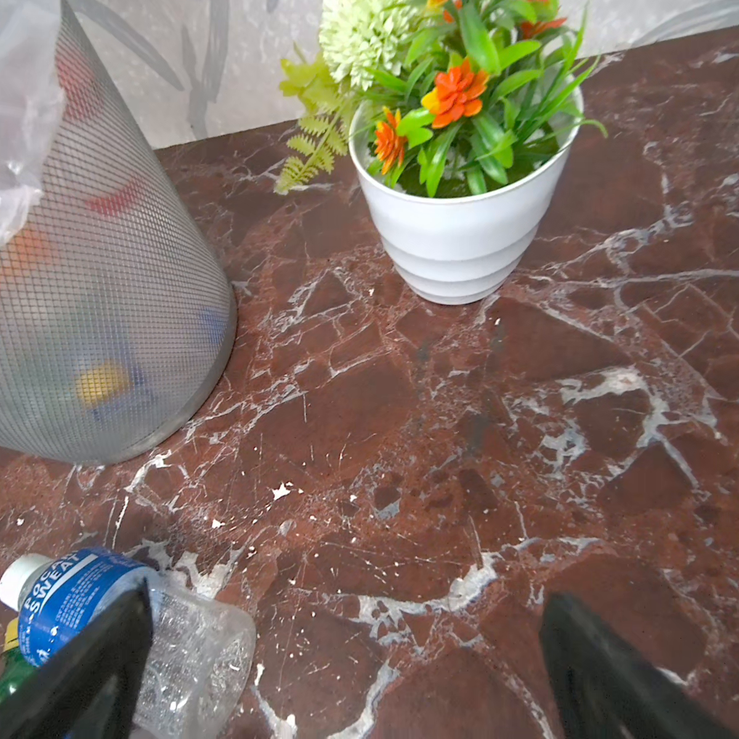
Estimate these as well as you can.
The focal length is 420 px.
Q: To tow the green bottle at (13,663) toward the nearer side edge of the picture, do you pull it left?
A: yes
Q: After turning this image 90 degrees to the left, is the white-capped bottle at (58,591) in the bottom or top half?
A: bottom
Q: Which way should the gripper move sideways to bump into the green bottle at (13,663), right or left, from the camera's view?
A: left
